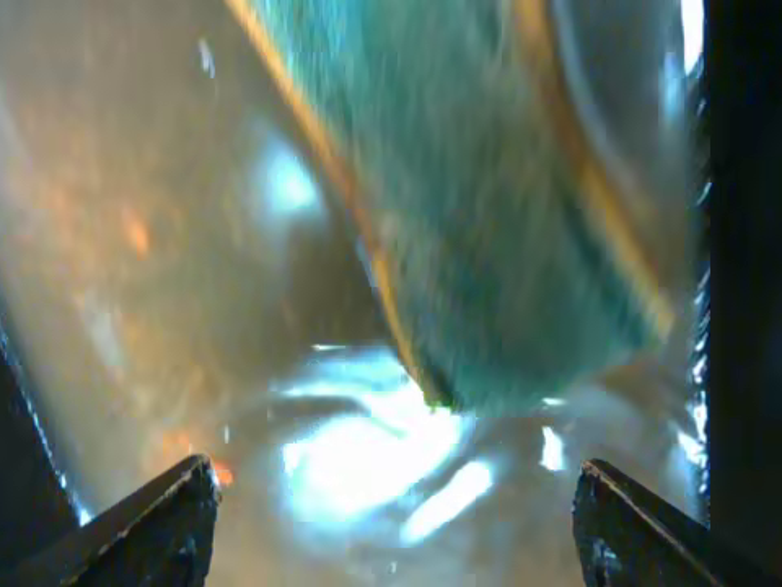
Which one's nearer to the gripper jaws — the green-and-yellow sponge @ x=479, y=214 or the shiny brownish liquid @ x=123, y=245? Format: JSON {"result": "green-and-yellow sponge"}
